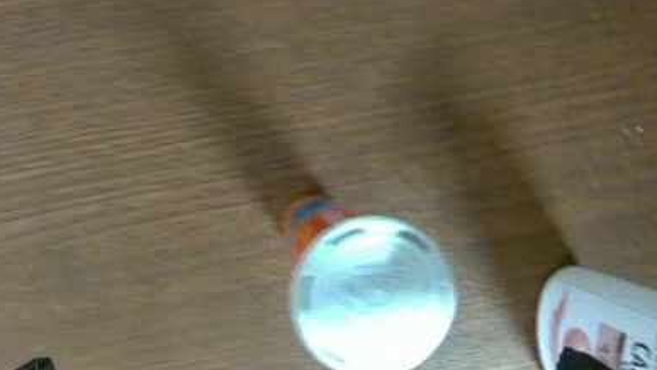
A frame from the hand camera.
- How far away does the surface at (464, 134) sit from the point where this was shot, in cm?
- approx. 25.6 cm
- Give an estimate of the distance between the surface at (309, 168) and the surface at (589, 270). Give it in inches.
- approx. 5.1 in
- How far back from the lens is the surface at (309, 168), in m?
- approx. 0.248 m
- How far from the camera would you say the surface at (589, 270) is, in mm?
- approx. 249 mm
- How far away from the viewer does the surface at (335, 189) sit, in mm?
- approx. 250 mm
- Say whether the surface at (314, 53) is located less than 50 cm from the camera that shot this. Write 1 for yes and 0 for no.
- 1
